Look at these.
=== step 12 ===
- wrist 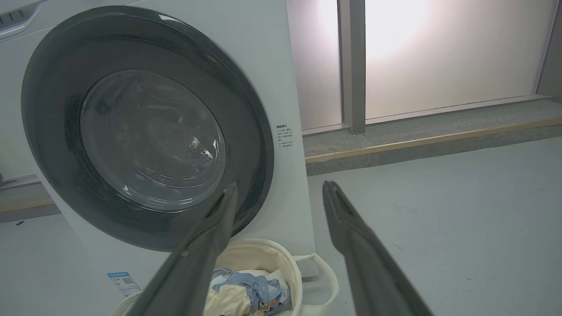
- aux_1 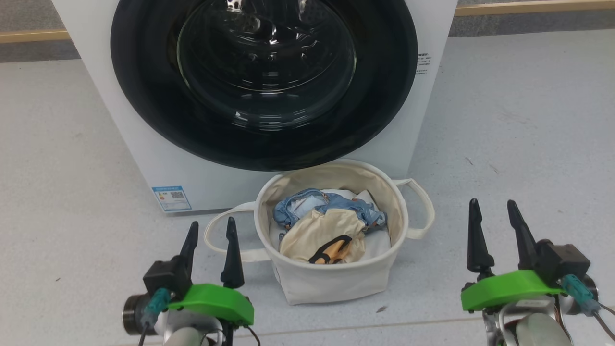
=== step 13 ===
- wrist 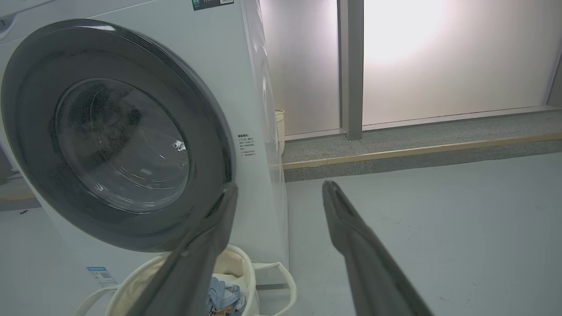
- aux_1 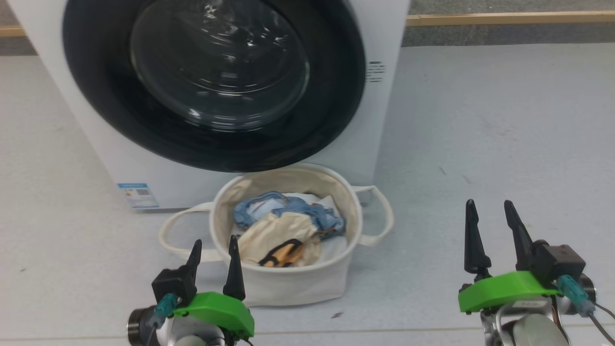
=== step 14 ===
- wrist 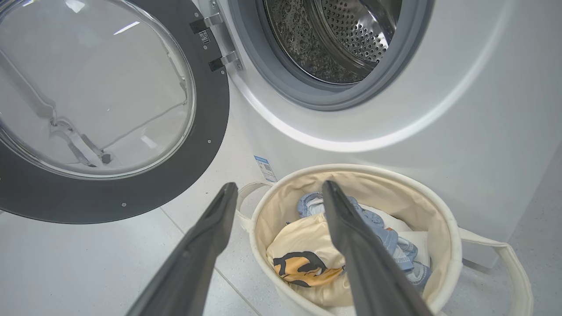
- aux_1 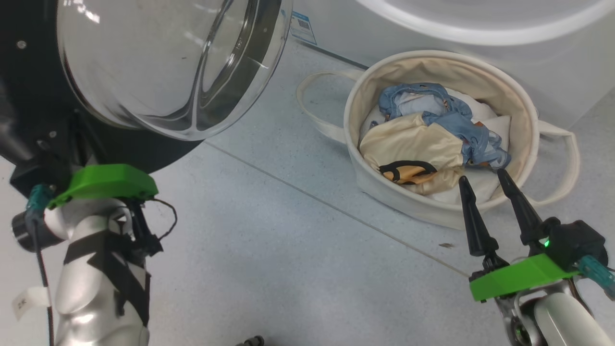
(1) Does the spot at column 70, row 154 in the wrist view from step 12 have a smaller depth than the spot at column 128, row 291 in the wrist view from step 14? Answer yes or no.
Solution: Yes
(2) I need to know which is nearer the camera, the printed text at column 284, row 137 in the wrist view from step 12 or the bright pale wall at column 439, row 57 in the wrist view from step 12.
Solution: printed text
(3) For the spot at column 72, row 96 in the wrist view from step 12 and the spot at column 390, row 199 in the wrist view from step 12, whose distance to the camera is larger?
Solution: spot at column 390, row 199 in the wrist view from step 12
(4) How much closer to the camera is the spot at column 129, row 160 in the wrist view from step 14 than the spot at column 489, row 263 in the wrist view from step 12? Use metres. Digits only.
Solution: 0.204
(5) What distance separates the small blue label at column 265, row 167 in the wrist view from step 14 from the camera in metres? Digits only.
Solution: 0.707
